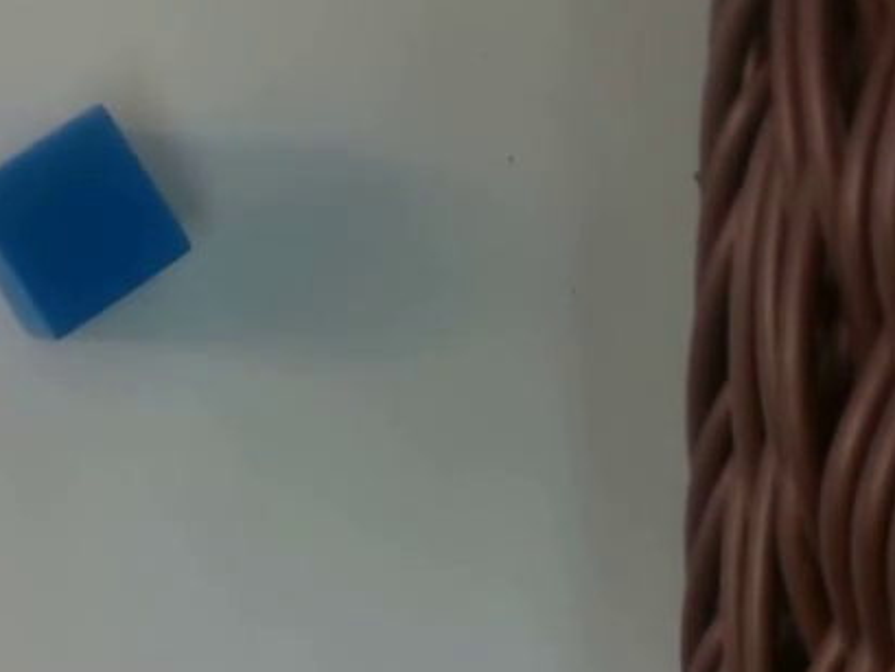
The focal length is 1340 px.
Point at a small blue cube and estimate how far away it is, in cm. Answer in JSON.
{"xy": [68, 222], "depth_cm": 24.1}
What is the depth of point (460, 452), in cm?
30.0
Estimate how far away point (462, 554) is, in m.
0.303
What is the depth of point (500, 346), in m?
0.301
